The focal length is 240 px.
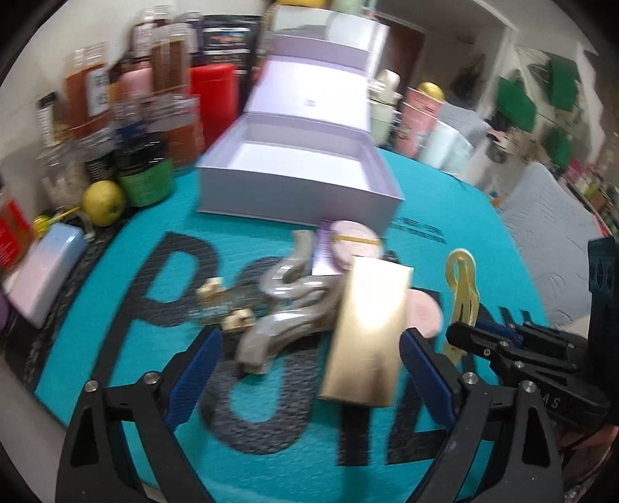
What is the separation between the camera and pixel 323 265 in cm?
21.0

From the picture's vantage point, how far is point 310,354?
0.561 feet

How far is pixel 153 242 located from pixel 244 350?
6.28 inches

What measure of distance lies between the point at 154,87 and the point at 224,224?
226 millimetres

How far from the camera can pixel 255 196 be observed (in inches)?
9.25

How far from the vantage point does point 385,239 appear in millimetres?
275

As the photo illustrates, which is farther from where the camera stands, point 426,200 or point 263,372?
point 426,200

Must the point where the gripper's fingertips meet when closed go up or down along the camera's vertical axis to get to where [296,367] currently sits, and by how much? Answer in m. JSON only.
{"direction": "down", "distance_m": 0.043}

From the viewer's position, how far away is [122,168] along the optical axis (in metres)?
0.194

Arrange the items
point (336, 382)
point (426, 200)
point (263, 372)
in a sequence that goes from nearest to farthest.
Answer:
point (336, 382) → point (263, 372) → point (426, 200)

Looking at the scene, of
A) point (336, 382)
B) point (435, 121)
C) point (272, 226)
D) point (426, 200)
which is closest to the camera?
point (336, 382)

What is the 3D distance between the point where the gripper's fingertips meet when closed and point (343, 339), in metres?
0.026

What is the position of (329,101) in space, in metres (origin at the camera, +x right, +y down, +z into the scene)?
(0.040, -0.303, 0.373)

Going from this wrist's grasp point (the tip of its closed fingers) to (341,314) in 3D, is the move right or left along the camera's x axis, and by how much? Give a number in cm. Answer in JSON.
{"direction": "right", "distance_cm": 2.1}

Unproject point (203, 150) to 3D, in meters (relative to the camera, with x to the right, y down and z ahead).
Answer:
(-0.173, -0.184, 0.336)

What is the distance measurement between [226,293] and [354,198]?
159 millimetres

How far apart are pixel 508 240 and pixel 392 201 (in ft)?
1.114

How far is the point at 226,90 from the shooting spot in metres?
0.286

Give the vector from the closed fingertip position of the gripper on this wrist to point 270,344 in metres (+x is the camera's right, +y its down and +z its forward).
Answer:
(-0.024, 0.018, 0.014)

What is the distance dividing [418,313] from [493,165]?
225.0 centimetres

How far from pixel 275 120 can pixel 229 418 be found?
422mm

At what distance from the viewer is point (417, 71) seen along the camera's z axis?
2381 millimetres

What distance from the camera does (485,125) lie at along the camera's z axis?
0.460m

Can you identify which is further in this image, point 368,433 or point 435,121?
point 435,121

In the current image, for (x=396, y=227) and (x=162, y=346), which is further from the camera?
(x=396, y=227)

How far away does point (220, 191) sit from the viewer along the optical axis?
0.229 meters

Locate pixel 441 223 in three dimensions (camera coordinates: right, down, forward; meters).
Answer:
(0.210, -0.060, 0.330)
